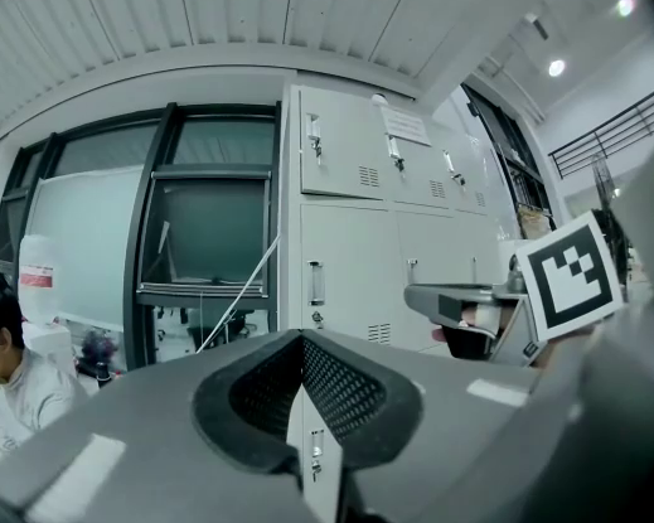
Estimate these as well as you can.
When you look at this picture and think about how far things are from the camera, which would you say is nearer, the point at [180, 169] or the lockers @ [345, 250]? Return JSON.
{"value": "lockers @ [345, 250]"}
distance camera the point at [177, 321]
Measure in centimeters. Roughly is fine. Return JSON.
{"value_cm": 106}
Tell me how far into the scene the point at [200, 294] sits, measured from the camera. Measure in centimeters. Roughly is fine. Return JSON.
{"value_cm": 97}
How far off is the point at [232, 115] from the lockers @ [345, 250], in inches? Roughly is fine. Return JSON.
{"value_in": 64}
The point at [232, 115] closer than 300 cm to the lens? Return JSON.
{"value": true}
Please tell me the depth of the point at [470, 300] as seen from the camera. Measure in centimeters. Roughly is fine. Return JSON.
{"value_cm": 14}
